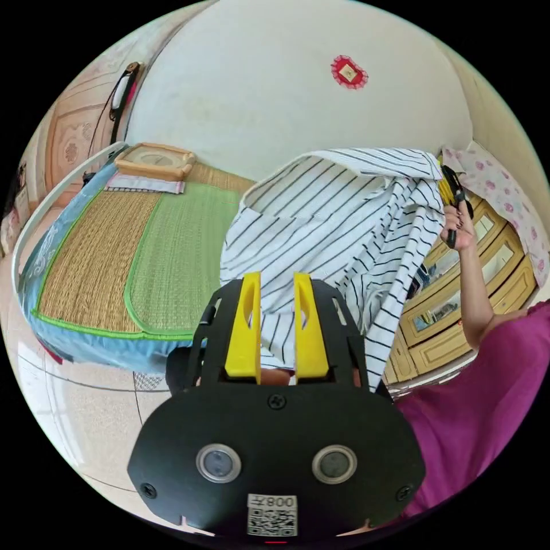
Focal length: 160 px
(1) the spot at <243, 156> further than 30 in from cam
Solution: yes
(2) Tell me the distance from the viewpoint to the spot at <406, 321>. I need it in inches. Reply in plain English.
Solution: The range from the camera to the spot at <406, 321> is 80.5 in.
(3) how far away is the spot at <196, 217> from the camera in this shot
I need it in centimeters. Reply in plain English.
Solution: Measured from the camera, the spot at <196, 217> is 77.3 cm away.
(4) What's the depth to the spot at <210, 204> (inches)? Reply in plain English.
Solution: From where the picture was taken, the spot at <210, 204> is about 35.9 in away.
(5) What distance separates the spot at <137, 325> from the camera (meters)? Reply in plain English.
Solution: From where the picture was taken, the spot at <137, 325> is about 0.365 m away.
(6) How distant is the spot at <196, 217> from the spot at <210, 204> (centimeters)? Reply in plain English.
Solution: In the real scene, the spot at <210, 204> and the spot at <196, 217> are separated by 19.9 cm, point to point.
